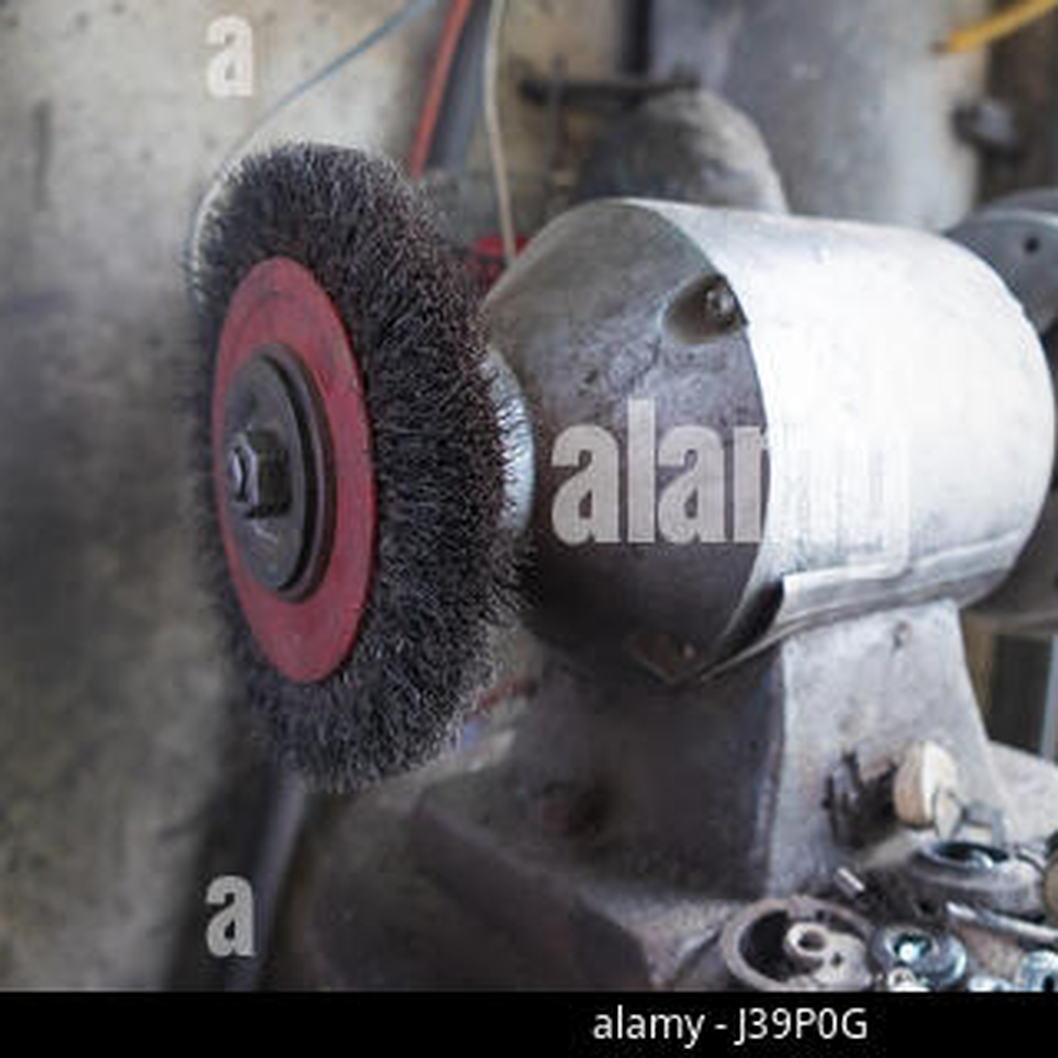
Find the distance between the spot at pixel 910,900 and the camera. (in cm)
61.9 centimetres
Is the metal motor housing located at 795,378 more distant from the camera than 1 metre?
nope
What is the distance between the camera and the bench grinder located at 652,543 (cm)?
57.4 centimetres
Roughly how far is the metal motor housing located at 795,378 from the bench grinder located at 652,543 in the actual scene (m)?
0.067 metres
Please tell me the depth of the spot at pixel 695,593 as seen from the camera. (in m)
0.576 metres
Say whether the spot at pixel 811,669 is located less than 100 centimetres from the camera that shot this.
yep
